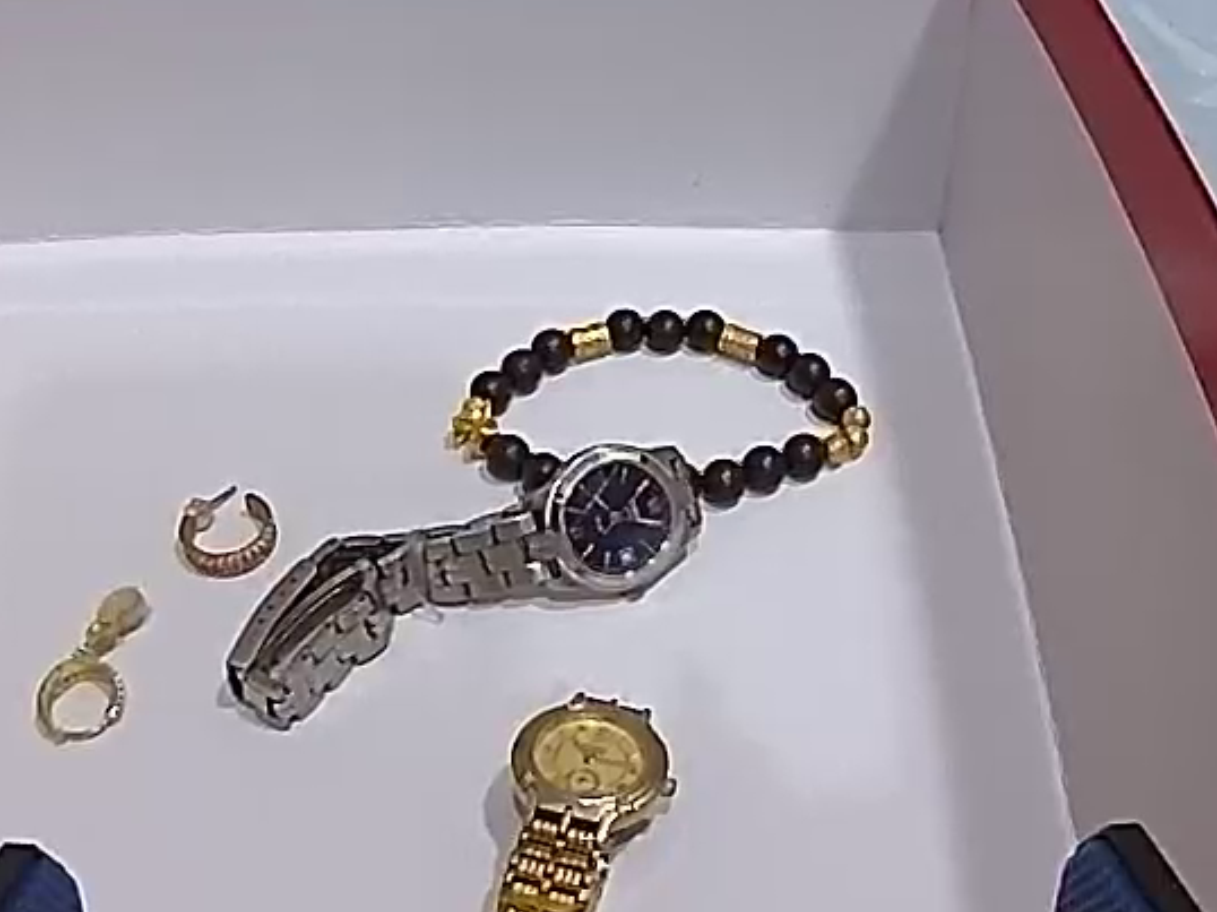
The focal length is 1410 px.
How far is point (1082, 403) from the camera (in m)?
0.214
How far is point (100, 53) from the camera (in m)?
0.278
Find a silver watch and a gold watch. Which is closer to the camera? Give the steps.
Silver watch: pixel (609, 523), depth ≈ 23.6 cm
Gold watch: pixel (596, 779), depth ≈ 20.0 cm
Compare the depths: 20.0 < 23.6
Closer to the camera: gold watch
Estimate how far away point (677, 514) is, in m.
0.239
